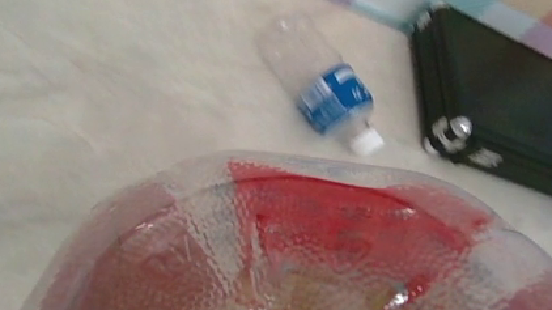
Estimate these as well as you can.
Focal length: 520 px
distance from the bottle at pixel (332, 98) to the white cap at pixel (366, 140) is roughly 5.5 cm
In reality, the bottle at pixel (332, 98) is 6.5 cm wide.
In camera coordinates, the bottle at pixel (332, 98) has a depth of 49.4 cm.
